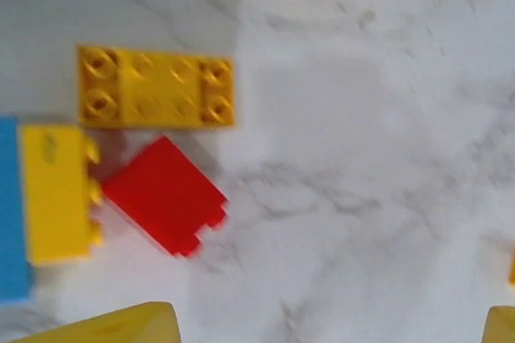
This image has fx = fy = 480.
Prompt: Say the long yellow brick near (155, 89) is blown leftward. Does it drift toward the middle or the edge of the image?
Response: the edge

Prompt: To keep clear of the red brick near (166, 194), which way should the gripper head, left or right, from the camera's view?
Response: right

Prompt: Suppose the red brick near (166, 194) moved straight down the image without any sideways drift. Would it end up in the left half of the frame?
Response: yes

